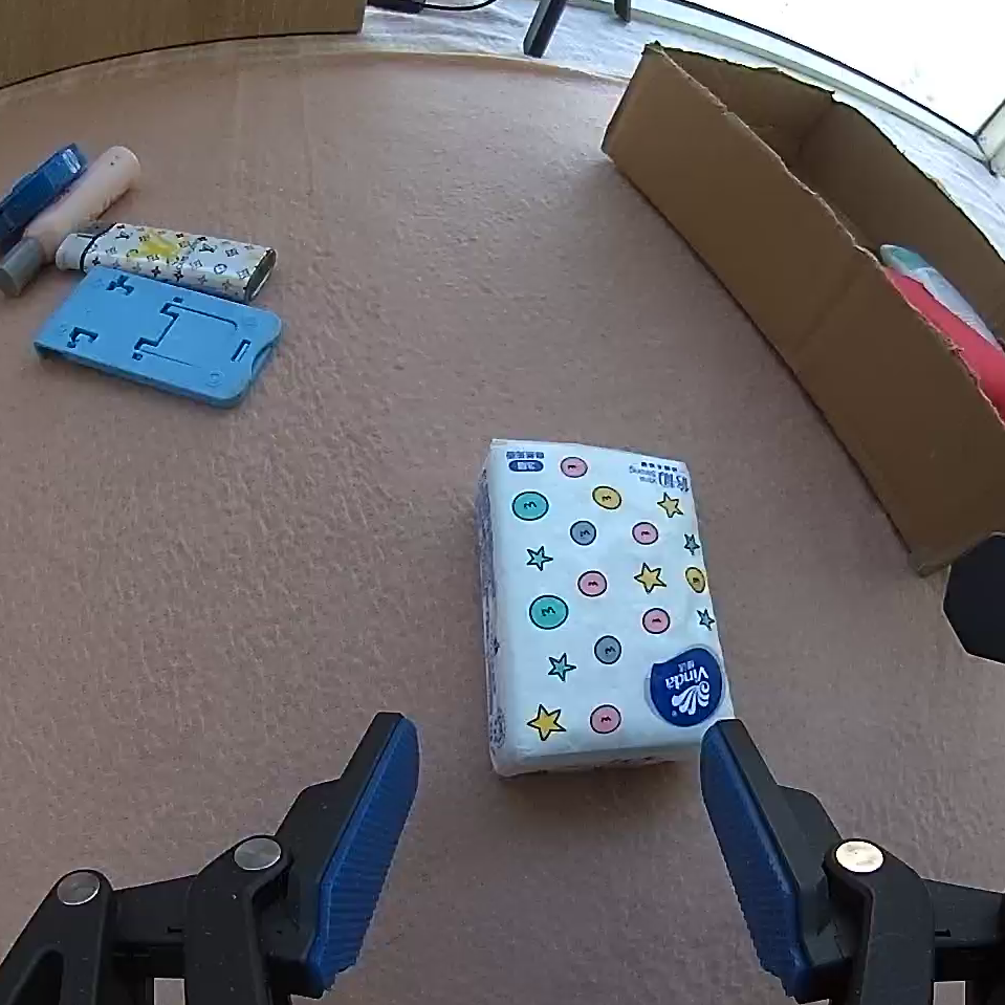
> Were the white tissue pack swapped with the patterned lighter, would the white tissue pack move toward the right side of the frame?
A) yes
B) no
B
> Which horizontal direction in the camera image points from the white tissue pack toward the patterned lighter: left or right?
A) right
B) left
B
> Hit the blue phone stand at pixel x=159, y=335 from its right side, as seen in the image: would it move toward the picture's middle?
A) yes
B) no
B
> Which side of the blue phone stand at pixel x=159, y=335 would you tap to send it toward the middle of the picture, right or left?
A) right
B) left
B
